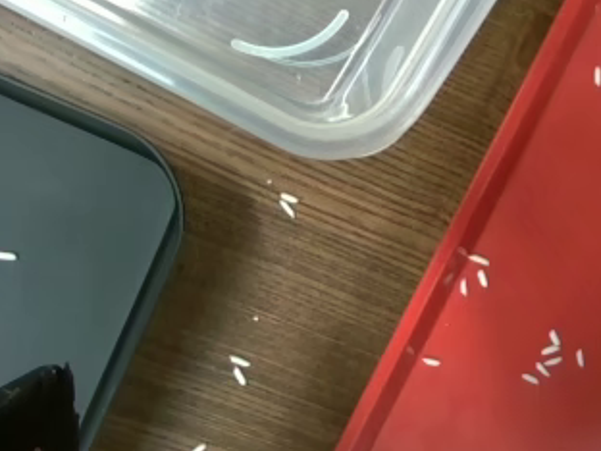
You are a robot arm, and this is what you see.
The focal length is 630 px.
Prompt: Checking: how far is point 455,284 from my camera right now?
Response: Around 0.215 m.

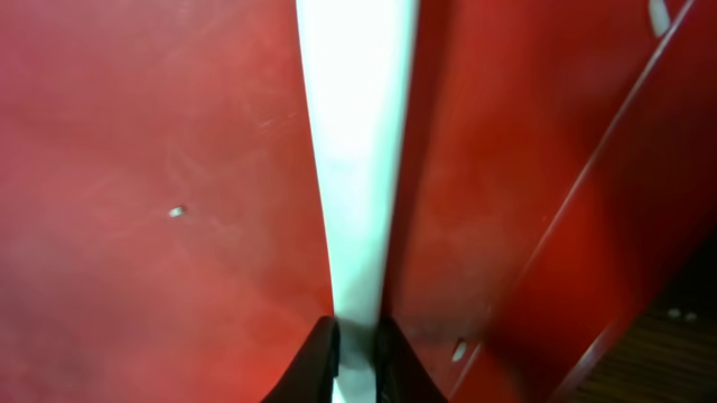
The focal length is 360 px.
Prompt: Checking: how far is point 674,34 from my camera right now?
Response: Around 0.062 m.

